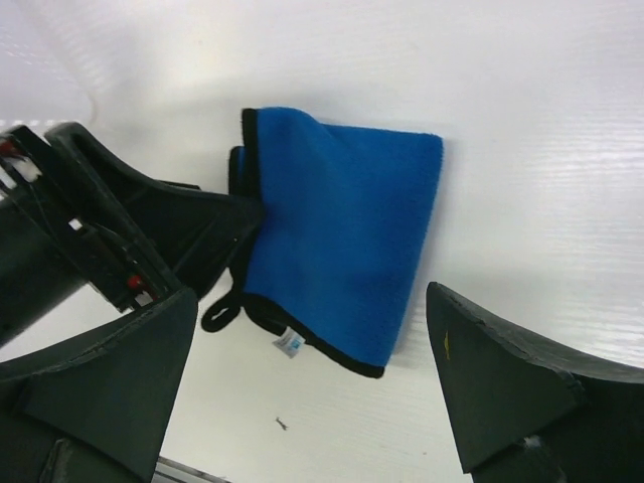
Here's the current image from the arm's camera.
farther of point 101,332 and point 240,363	point 240,363
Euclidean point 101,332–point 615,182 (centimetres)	24.7
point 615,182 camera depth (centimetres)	21.2
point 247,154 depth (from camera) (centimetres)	27.5
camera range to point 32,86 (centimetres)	37.9
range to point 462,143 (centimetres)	24.2
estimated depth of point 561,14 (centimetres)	21.4
